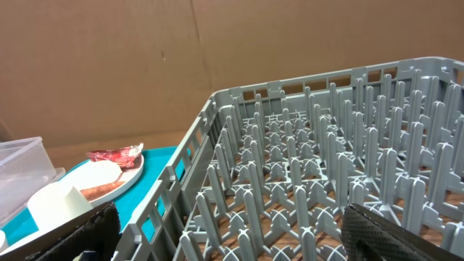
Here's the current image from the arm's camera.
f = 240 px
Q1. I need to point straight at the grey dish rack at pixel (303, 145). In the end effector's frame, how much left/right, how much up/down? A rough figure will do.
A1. right: 0.13 m; down: 0.13 m

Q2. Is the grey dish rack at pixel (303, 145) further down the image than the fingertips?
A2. no

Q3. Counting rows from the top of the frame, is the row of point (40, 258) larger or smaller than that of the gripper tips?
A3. larger

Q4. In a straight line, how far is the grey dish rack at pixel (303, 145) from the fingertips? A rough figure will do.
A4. 0.35 m

